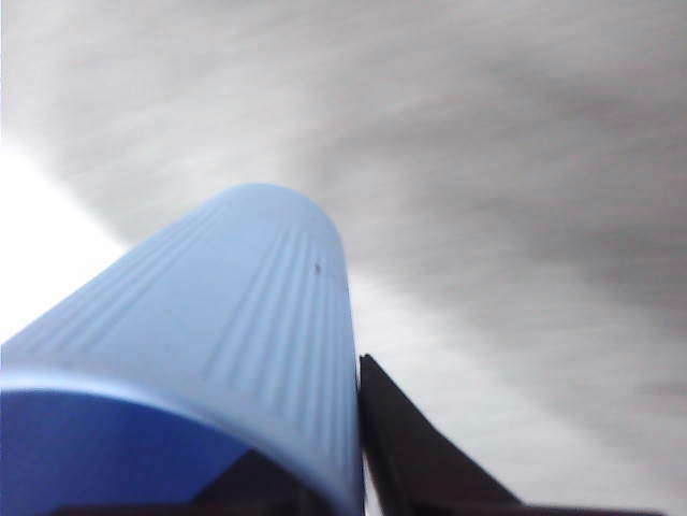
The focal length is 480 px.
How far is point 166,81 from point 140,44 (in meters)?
0.027

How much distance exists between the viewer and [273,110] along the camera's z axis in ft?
0.720

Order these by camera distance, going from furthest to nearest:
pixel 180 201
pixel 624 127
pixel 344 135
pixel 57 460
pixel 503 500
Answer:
pixel 180 201
pixel 344 135
pixel 624 127
pixel 57 460
pixel 503 500

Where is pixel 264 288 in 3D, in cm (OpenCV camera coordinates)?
(-1.9, 0.7, 10.5)

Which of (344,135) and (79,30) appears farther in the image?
(79,30)

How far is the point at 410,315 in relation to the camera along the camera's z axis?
0.653 feet

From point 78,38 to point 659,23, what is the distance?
0.295 metres

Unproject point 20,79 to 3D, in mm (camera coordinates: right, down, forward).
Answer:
(-224, -120, 327)

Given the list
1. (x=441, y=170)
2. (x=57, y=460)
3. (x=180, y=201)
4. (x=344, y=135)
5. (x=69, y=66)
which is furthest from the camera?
(x=69, y=66)

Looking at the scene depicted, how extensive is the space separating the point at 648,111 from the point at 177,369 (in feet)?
0.486

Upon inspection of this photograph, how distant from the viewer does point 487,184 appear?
173 millimetres

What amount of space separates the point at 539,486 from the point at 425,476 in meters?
0.134

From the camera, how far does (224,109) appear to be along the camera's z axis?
23.5cm

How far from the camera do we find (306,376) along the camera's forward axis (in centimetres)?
8.8

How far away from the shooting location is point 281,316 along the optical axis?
0.325 feet

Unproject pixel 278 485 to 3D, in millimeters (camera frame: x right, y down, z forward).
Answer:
(-11, 33, 71)

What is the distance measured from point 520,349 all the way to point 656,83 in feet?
0.314

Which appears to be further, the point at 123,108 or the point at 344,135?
the point at 123,108

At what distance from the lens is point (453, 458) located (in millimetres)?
78

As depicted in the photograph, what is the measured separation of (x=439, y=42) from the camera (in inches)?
6.86

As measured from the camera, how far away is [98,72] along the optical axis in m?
0.282

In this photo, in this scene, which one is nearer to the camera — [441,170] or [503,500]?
[503,500]

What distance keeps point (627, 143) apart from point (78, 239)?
321mm
